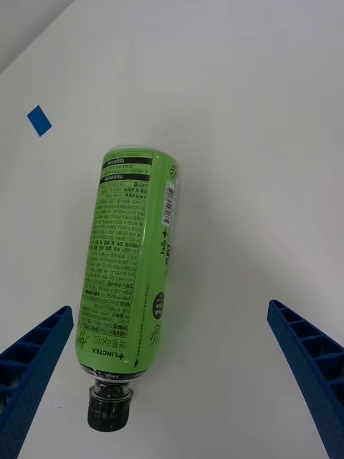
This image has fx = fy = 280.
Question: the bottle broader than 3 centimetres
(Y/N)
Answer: Y

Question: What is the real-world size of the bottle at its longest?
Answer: 20.2 centimetres

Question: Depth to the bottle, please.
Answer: 19.4 centimetres

